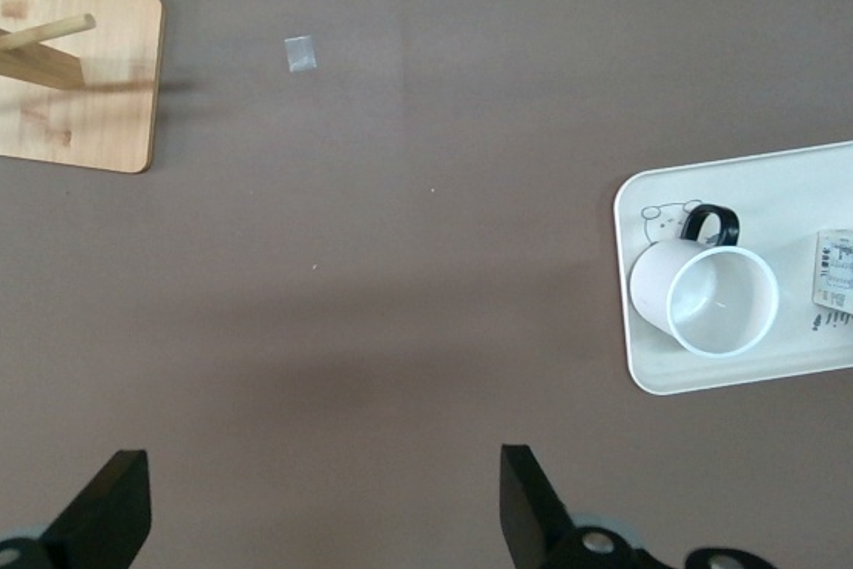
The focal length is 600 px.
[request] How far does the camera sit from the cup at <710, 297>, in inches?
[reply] Approx. 22.8 inches.
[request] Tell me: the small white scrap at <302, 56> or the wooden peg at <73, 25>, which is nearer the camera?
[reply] The wooden peg.
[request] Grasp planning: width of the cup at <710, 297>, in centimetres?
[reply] Approx. 10.0 centimetres.
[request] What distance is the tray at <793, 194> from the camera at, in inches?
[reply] Approx. 22.4 inches.
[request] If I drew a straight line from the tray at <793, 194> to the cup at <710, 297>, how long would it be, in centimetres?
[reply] Approx. 12.6 centimetres.
